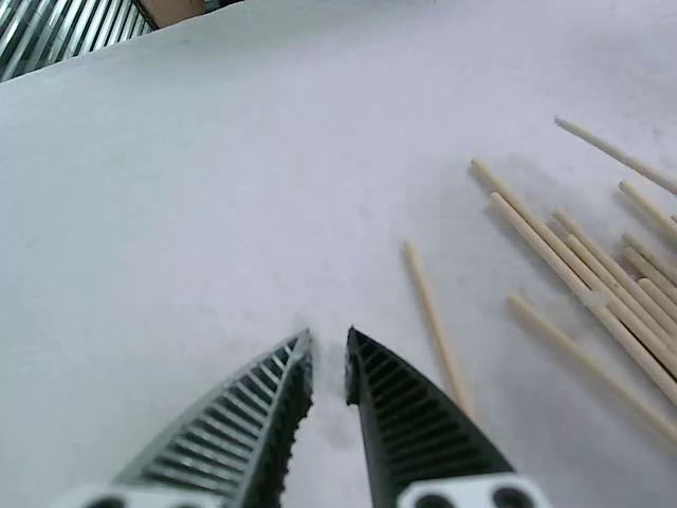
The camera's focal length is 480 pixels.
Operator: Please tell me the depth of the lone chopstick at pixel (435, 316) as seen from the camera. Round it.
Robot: 0.22 meters
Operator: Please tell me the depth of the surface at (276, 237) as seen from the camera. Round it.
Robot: 0.28 meters
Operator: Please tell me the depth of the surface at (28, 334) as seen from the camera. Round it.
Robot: 0.30 meters
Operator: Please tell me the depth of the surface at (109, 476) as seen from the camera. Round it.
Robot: 0.23 meters
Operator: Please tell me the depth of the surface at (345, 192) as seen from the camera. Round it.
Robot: 0.28 meters
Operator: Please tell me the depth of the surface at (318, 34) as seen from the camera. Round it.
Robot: 0.38 meters
